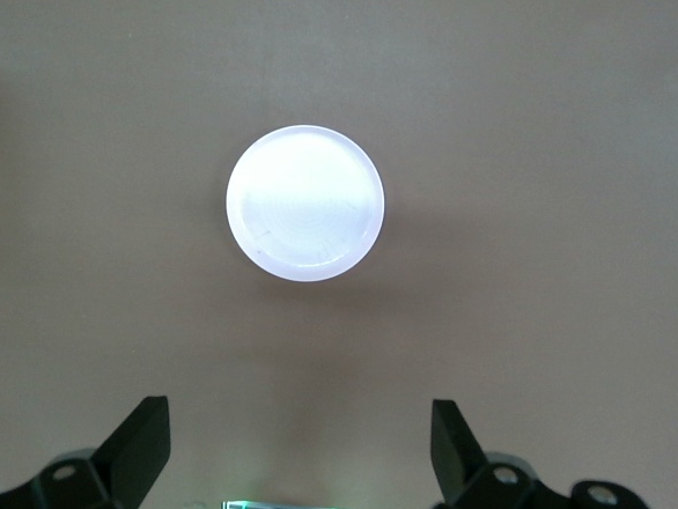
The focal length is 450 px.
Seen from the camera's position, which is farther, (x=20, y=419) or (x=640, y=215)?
(x=20, y=419)

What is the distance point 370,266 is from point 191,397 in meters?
0.306

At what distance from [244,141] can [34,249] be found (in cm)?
30.1

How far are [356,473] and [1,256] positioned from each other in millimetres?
558

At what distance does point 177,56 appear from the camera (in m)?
0.494

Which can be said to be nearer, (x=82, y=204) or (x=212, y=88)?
(x=212, y=88)

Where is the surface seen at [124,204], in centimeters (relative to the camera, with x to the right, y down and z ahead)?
(-26.1, -6.1, 53.8)

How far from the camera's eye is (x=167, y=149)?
52.2 cm

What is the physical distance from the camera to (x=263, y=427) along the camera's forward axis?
627 millimetres

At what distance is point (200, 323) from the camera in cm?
58.3

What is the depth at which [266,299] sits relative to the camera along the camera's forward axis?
575 millimetres

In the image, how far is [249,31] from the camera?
48.8 cm

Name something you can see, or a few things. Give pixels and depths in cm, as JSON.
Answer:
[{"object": "pink-white plate", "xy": [307, 203], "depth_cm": 53.8}]

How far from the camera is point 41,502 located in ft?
0.307

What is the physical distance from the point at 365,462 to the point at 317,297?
0.855 feet

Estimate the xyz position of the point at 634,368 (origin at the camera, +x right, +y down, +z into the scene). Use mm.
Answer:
(402, 155, 611)

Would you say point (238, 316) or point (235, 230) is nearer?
point (235, 230)

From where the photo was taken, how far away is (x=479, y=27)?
0.492 metres
